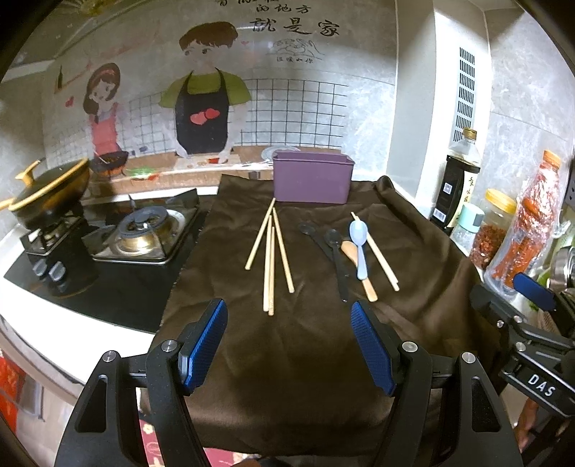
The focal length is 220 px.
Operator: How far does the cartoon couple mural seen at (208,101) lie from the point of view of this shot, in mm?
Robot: Approximately 485 millimetres
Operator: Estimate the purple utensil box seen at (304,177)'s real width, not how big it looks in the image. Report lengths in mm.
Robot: Approximately 177 millimetres
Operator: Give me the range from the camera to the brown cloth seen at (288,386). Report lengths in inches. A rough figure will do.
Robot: Approximately 7 inches
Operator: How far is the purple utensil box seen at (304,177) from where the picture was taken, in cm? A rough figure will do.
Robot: Approximately 48 centimetres
